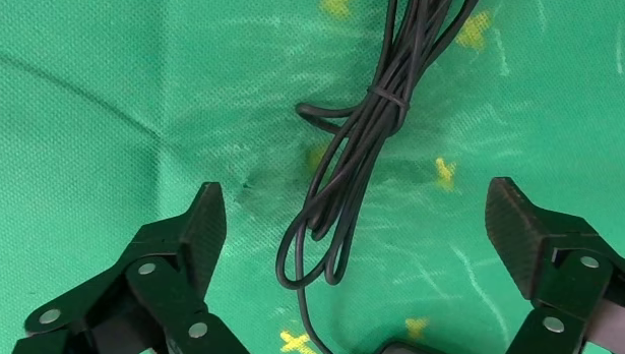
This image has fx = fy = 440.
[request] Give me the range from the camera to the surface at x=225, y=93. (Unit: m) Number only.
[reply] 0.15
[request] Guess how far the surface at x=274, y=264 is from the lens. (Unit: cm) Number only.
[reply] 18
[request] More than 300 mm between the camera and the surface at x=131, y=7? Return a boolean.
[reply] false
